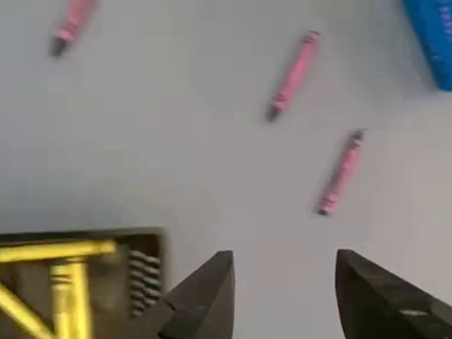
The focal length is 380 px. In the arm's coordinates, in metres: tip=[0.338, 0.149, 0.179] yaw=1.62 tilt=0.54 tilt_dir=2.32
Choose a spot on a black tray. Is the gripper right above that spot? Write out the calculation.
Black tray: at (146, 266)
Going straight down, the gripper lands at: (161, 227)
Error right in the image ≈ -0.016 m
Error up in the image ≈ -0.021 m
Image right, in the arm's axes = (cos(yaw), sin(yaw)) = (cos(1.62), sin(1.62)) = (-0.049, 0.999)
Image up, in the arm's axes = (-sin(yaw), cos(yaw)) = (-0.999, -0.049)
Move = error right · image right + error up · image up = -0.016 · (-0.049, 0.999) + (-0.021) · (-0.999, -0.049) = (0.022, -0.015) m
Target = tip + move = (0.338, 0.149) + (0.022, -0.015) = (0.360, 0.134) m
Distance to move = √(0.022² + (-0.015)²) = 0.027 m
Lined up (within 0.02 m)? 0.027 ≥ 0.02, so no
